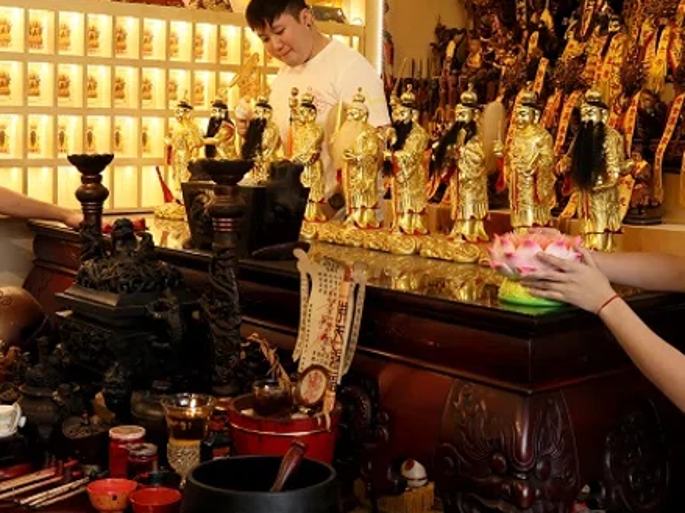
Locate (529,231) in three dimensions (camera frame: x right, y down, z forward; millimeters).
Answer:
(350, -49, 2050)

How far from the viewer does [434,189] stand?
8.94 feet

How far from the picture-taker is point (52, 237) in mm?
3618

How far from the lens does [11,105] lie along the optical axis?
412cm

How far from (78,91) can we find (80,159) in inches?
75.3

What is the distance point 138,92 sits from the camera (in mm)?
4489

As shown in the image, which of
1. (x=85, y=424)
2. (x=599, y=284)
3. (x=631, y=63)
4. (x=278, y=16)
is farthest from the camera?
(x=631, y=63)

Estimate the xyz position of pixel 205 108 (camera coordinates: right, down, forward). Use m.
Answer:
(-0.61, -0.66, 4.75)

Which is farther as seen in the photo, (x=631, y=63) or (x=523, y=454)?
(x=631, y=63)

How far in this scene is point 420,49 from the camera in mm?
5828

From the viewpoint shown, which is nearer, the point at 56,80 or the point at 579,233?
the point at 579,233

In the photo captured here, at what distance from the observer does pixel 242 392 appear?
7.35ft

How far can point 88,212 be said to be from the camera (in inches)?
101

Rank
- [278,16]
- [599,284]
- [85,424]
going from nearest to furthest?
[599,284] → [85,424] → [278,16]

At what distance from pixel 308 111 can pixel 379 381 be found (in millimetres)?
903

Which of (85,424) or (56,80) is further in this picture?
(56,80)

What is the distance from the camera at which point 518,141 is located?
2.22 meters

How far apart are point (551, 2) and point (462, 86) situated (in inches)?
26.3

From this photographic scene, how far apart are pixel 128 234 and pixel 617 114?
3.23 metres

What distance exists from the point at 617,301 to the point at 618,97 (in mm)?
3553

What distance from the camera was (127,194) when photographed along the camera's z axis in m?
4.54

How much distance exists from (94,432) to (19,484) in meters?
0.20

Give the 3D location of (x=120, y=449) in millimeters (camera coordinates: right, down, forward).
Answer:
(-408, 353, 2010)
